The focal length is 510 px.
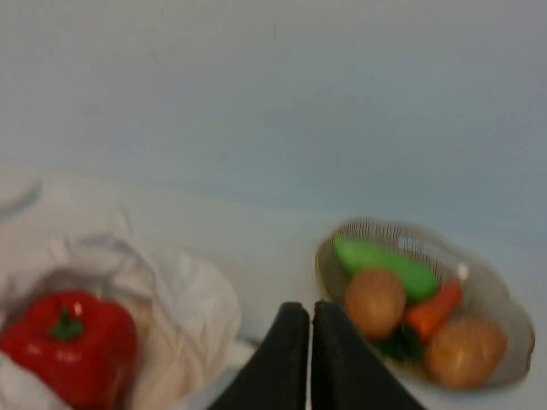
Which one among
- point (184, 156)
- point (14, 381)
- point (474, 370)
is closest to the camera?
point (14, 381)

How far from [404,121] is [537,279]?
276 millimetres

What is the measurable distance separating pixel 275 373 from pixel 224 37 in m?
0.473

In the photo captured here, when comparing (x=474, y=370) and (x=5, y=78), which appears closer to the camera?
(x=474, y=370)

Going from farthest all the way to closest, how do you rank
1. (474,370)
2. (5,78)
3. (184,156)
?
1. (184,156)
2. (5,78)
3. (474,370)

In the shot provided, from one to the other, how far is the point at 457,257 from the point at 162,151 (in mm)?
363

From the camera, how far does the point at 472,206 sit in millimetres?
732

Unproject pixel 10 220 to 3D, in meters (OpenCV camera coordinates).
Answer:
(-0.221, 0.013, 0.450)

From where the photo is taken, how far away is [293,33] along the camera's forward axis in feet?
1.708

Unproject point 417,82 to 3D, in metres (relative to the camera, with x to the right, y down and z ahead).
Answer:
(0.165, -0.140, 0.583)

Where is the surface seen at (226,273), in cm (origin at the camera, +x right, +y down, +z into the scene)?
(-4.4, 6.4, 48.2)

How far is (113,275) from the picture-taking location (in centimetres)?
38.9

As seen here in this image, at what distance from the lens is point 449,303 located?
0.472m

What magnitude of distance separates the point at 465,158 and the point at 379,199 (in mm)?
128

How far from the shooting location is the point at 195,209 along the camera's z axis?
0.537 metres

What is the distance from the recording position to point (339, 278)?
500 millimetres

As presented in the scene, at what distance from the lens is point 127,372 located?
1.096 ft

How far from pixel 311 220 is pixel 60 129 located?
28.4cm

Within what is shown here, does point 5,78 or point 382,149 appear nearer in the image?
point 5,78

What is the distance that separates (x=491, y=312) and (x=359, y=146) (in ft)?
0.804

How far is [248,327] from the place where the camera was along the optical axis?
44.2 cm

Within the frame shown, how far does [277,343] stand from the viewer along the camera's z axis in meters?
0.093

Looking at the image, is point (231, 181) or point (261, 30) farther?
point (231, 181)
